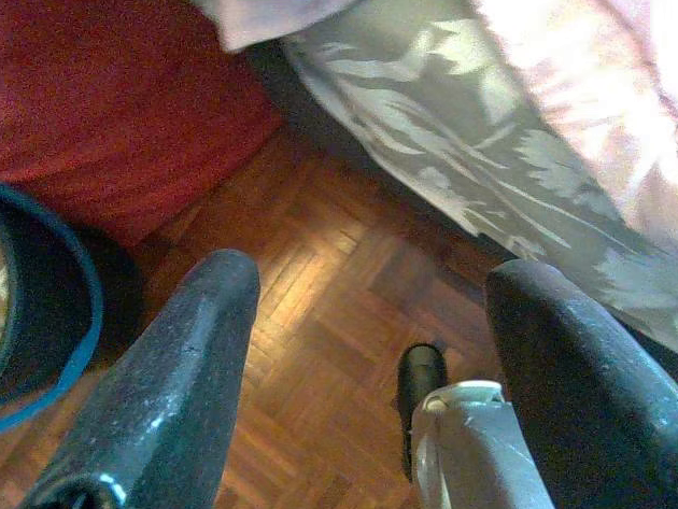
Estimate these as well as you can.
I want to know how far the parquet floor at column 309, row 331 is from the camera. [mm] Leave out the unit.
665
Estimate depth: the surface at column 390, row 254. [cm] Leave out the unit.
66.0
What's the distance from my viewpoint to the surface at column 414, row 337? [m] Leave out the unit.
0.639
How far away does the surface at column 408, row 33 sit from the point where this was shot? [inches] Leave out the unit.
11.2
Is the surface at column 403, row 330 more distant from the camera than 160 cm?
no
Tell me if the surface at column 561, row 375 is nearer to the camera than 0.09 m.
yes
